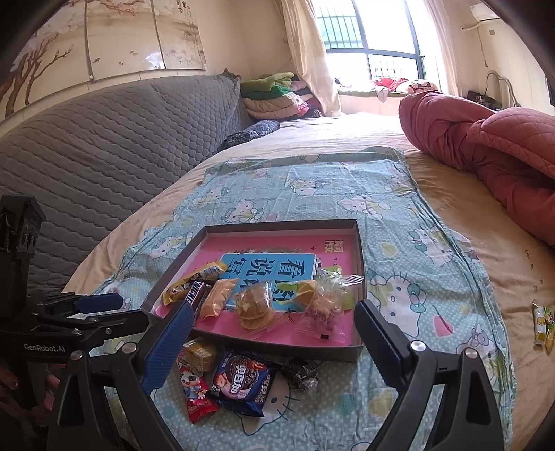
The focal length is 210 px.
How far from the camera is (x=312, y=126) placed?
4.021 ft

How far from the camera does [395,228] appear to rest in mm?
344

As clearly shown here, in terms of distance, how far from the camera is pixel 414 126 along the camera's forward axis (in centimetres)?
55.5

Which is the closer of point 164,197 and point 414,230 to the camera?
point 414,230

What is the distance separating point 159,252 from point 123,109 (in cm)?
72.6

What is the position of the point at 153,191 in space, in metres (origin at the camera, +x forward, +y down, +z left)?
(0.779, -0.219, 0.513)

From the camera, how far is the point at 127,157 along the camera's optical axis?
0.649 metres

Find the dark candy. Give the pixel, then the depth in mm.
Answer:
[299, 373], 176 mm

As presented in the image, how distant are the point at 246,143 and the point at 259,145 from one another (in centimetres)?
17.4

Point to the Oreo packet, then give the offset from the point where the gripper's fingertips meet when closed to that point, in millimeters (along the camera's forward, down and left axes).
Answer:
(242, 382), offset (45, 99, 33)

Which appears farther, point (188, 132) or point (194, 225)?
point (188, 132)

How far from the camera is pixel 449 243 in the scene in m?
0.280

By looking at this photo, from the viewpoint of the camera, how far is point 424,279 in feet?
0.813

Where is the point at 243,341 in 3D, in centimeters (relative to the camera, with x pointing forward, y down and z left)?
(20.3, 10.1, 3.2)

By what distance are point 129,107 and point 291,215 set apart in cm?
87.4

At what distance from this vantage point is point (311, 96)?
194.1 cm

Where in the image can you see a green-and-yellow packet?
(541, 324)

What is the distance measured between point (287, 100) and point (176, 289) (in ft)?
6.033

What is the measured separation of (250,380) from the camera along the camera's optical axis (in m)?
0.176
